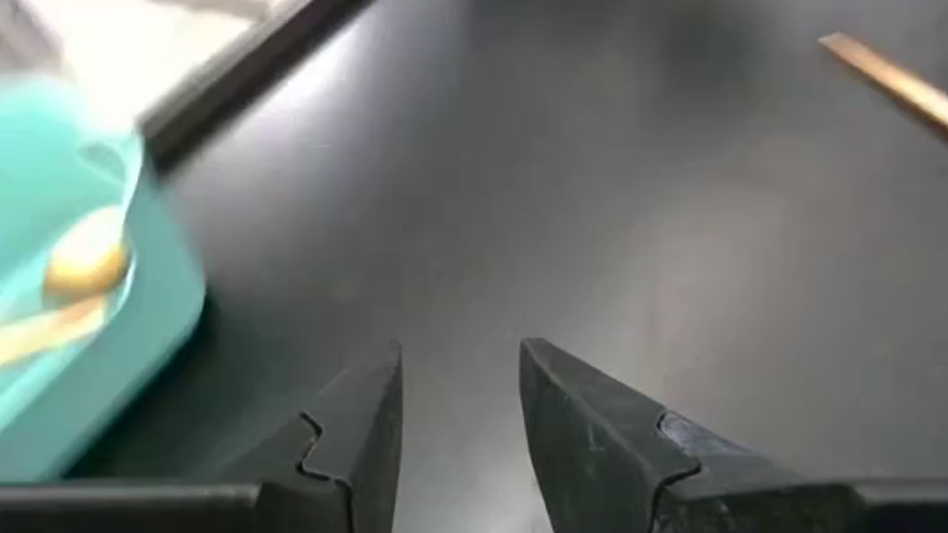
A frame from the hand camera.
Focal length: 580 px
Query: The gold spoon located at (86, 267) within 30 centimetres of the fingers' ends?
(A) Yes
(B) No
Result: (A)
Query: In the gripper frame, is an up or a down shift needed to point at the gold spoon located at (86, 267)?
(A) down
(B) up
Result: (A)
